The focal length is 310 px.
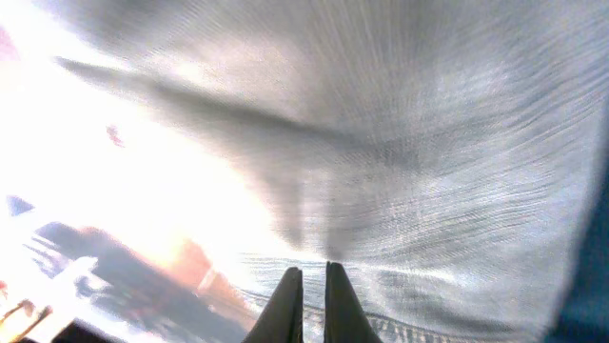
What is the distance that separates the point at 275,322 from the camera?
2.44 inches
